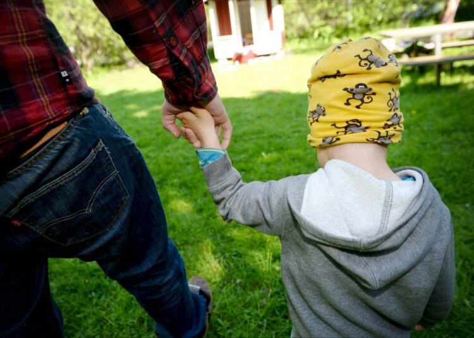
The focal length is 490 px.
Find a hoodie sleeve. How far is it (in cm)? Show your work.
Position in the image: (250, 197)
Edge pixels: (202, 170), (291, 215)
Apparent size = √((291 - 202)² + (215 - 170)²) = 100 px
Physical size ≈ 18.3 cm
Depth = focal length × physical size / apparent size = 490 × 18.3 / 100 = 89.7 cm
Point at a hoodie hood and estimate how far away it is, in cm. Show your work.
Position in the image: (370, 220)
Edge pixels: (289, 198), (435, 238)
Apparent size = √((435 - 289)² + (238 - 198)²) = 151 px
Physical size ≈ 24.6 cm
Depth = focal length × physical size / apparent size = 490 × 24.6 / 151 = 79.8 cm
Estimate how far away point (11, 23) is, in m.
0.716
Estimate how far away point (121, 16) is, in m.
0.798
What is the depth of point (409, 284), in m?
0.846
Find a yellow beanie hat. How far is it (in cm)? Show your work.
Position in the image: (354, 95)
Edge pixels: (342, 143), (368, 37)
Apparent size = √((368 - 342)² + (143 - 37)²) = 109 px
Physical size ≈ 19.0 cm
Depth = focal length × physical size / apparent size = 490 × 19.0 / 109 = 85.4 cm
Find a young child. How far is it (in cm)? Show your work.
Position in the image: (348, 207)
Edge pixels: (313, 65), (386, 335)
Apparent size = √((386 - 313)² + (335 - 65)²) = 280 px
Physical size ≈ 48.9 cm
Depth = focal length × physical size / apparent size = 490 × 48.9 / 280 = 85.6 cm
